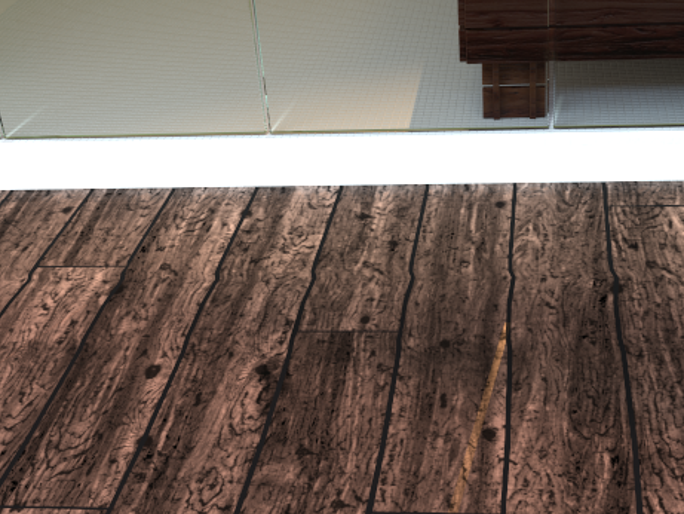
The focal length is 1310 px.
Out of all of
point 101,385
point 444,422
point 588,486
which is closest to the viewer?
point 588,486

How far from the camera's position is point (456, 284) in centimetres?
276

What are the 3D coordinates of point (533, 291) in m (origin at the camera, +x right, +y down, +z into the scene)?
(0.39, 0.07, 2.70)

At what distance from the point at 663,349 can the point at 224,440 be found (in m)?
0.84

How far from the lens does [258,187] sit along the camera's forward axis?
3303mm

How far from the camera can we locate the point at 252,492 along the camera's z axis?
2.15 meters

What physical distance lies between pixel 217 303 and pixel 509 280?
2.02ft

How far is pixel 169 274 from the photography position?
2897 millimetres

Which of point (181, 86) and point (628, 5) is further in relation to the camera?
point (181, 86)

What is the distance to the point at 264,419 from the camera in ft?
7.68

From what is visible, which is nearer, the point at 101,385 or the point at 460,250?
the point at 101,385

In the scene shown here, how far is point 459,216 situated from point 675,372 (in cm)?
82

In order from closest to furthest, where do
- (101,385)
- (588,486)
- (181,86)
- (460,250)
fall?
(588,486) → (101,385) → (460,250) → (181,86)

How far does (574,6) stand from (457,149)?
1.42 ft

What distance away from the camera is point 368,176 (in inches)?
128

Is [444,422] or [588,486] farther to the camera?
[444,422]

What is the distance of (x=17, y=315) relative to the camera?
2.77 meters

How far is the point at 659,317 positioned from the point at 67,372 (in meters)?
1.16

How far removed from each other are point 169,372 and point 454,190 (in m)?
0.99

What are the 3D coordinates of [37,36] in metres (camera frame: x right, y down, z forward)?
(-0.73, -0.53, 3.21)

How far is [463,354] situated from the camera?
98.3 inches

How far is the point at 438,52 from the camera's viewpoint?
311cm

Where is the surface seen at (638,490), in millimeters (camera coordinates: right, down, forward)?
(475, 374, 2076)
